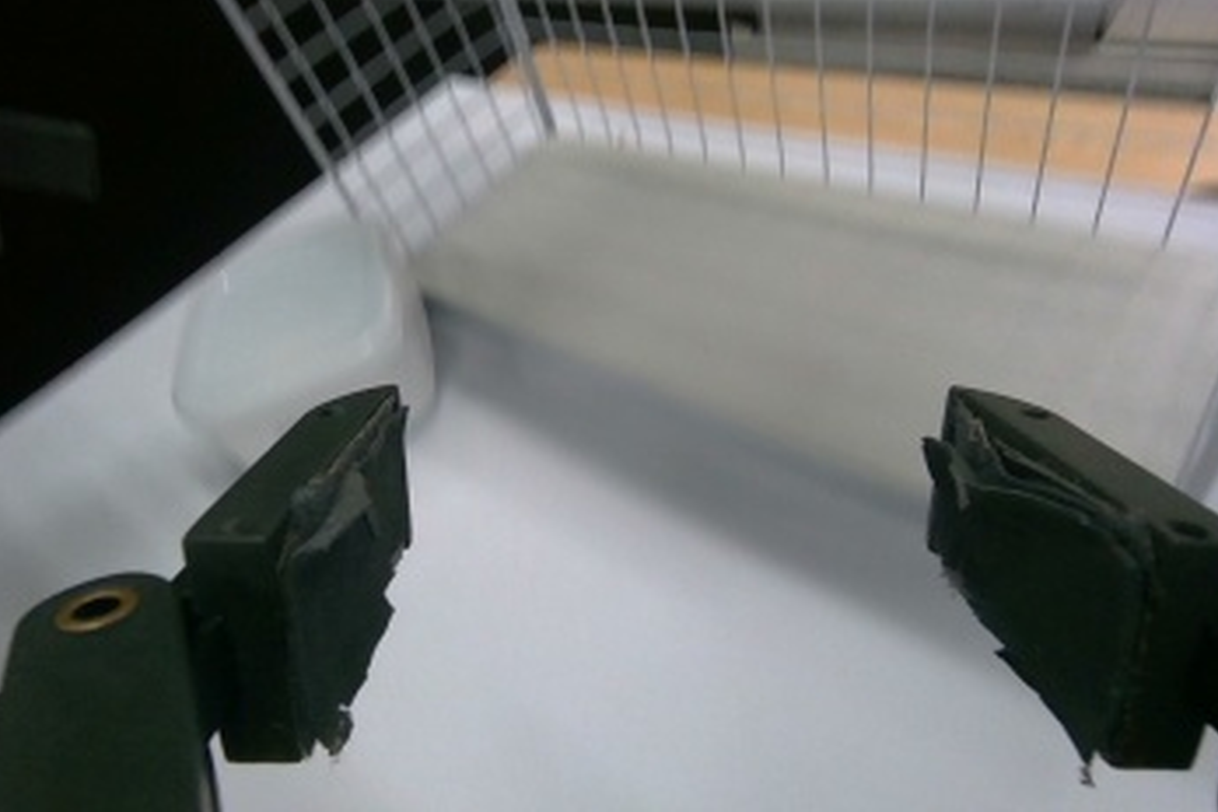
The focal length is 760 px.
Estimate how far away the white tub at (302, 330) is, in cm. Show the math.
Physical size ~ 12.0 cm
Edges: (176, 369), (417, 298)
Size in the image = sqrt((417 - 176)**2 + (369 - 298)**2) = 251 px
Depth = focal length * physical size / size in the image = 760 * 12.0 / 251 = 36.3 cm
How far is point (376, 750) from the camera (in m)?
0.28
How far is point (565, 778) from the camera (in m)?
0.26
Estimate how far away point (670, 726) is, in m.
0.26
